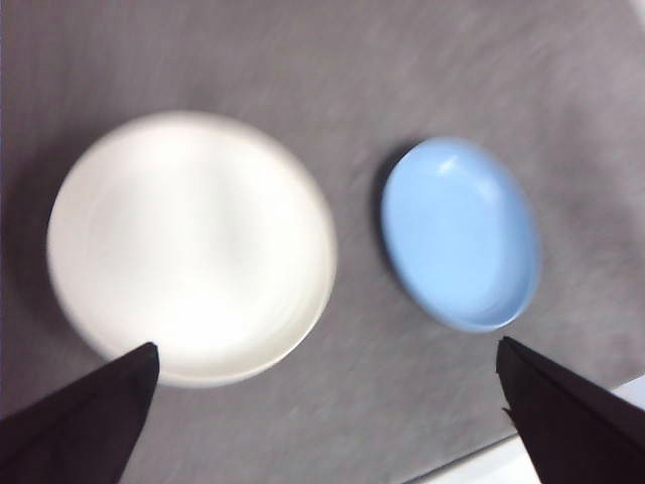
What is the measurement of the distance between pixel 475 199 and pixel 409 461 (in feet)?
0.924

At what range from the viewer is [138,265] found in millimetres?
336

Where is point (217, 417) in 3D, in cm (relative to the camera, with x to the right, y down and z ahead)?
(-8.2, 12.7, 33.2)

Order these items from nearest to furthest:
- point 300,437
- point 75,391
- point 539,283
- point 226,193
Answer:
point 75,391, point 300,437, point 226,193, point 539,283

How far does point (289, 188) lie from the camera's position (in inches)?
15.67

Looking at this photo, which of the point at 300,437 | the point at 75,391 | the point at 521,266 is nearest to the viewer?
the point at 75,391

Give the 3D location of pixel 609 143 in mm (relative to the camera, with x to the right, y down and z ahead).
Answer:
(427, -151, 705)

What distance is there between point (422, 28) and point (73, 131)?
1.391 feet

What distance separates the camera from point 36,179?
1.052 ft

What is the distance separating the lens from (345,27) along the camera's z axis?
0.507 m

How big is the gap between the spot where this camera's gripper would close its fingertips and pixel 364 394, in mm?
290

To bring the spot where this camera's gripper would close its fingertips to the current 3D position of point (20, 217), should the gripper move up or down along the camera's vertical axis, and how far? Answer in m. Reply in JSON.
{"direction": "up", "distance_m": 0.047}

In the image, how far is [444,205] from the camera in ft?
1.607

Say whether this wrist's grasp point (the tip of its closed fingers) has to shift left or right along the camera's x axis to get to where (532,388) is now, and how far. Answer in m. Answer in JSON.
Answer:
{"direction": "right", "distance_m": 0.044}

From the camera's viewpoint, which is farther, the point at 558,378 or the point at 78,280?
the point at 78,280

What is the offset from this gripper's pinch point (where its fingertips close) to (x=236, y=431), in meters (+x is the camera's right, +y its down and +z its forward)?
(-0.069, 0.108, 0.213)

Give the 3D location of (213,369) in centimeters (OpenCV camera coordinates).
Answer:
(-8.4, 9.1, 32.9)

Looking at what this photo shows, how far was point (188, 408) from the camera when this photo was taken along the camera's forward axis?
1.066 feet

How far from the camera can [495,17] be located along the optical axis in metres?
0.657

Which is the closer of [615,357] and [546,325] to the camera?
[546,325]

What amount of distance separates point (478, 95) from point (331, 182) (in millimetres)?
272

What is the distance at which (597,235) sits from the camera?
624 millimetres

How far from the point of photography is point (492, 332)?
19.10 inches

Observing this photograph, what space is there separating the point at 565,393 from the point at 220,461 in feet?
0.964

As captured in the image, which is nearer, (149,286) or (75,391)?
(75,391)

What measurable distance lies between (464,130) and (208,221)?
339 mm

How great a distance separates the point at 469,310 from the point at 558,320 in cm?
15.4
